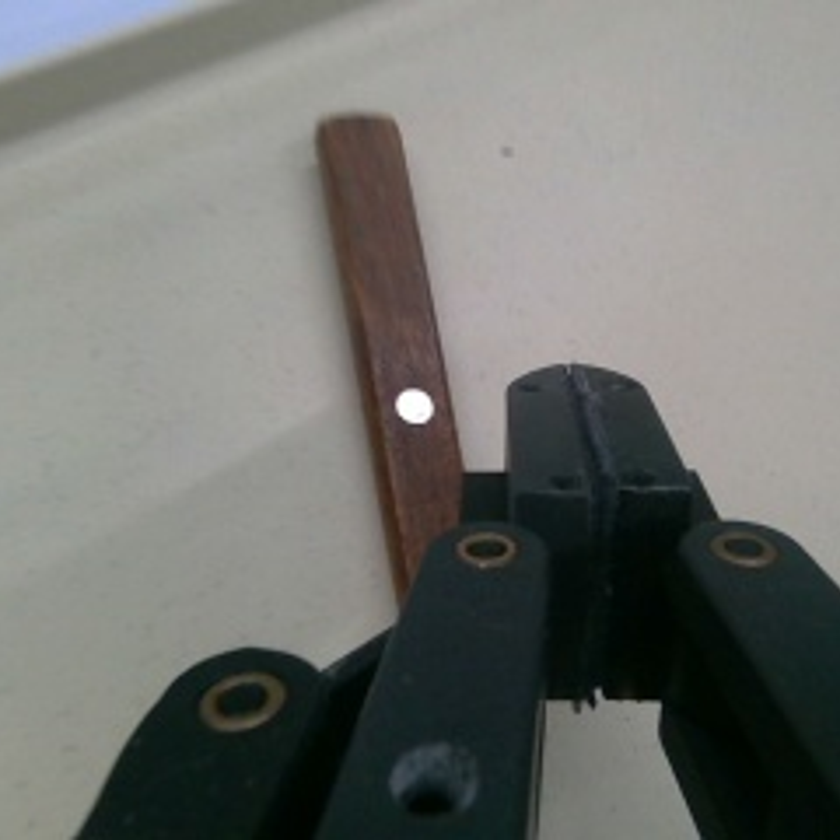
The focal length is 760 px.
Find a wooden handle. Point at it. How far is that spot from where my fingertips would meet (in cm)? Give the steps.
Where the fingertips would meet: pixel (558, 433), depth ~ 11.2 cm
Wooden handle: pixel (358, 141), depth ~ 14.9 cm
Forward = object depth - fingertip depth = 14.9 - 11.2 = 3.7 cm
Right of the fingertips ~ -3.6 cm
Down from the fingertips ~ -5.7 cm
Total distance = sqrt(forward**2 + right**2 + down**2) = sqrt(3.7**2 + (-3.6)**2 + (-5.7)**2) = 7.7 cm
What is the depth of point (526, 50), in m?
0.178
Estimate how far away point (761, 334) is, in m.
0.164
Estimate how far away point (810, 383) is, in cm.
16.3
